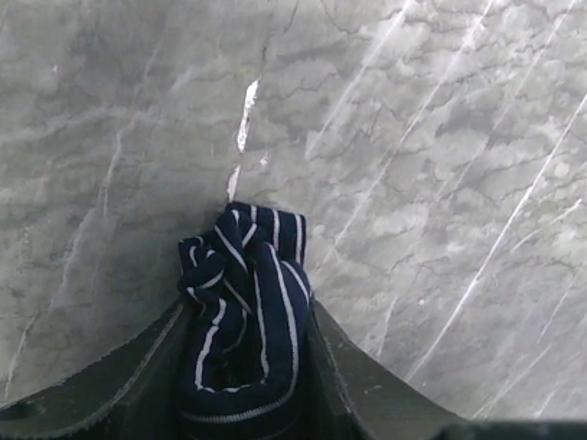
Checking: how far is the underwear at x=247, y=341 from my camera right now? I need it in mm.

132 mm

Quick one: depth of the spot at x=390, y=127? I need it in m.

0.177 m

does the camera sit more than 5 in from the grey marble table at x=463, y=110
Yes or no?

yes

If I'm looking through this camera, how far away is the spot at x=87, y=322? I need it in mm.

143 mm

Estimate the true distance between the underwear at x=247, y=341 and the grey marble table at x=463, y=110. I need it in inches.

4.4 in

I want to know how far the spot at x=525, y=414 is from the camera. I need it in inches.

12.0 in

